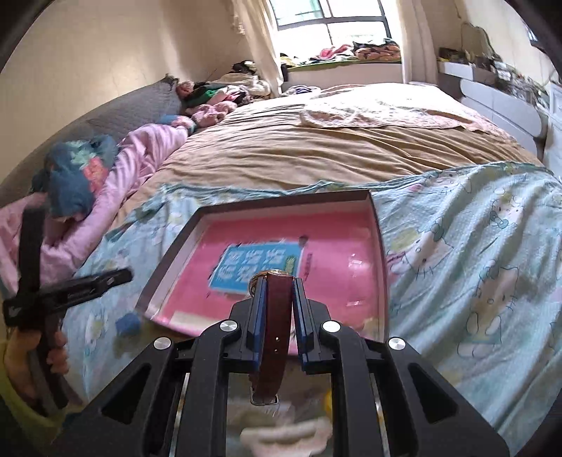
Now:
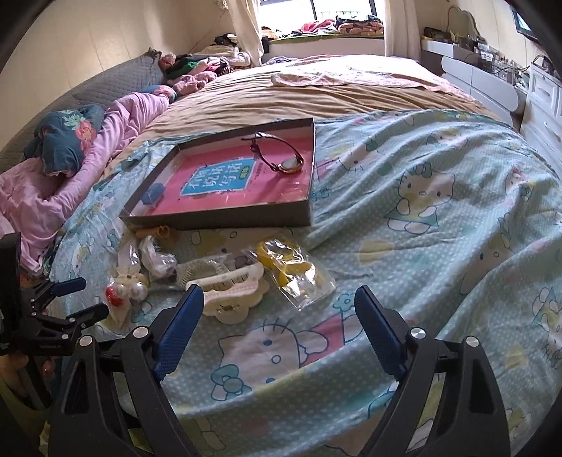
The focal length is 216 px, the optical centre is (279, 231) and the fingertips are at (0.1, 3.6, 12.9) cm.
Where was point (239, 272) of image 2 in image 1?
[305, 428]
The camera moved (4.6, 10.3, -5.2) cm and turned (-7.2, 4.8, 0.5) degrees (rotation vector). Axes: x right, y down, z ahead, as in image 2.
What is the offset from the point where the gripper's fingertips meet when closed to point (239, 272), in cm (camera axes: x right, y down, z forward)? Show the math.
Match in image 1: (305, 428)
Lens distortion: too large to triangulate
Estimated depth: about 18.8 cm
Right of the camera: about -3.6 cm
Down from the camera: about 3.7 cm
Offset = (right, down, depth) - fingertips = (-3.6, 3.7, 18.8) - (0.1, 3.6, 12.9) = (-3.7, 0.1, 5.9) cm
Between the fingers? no
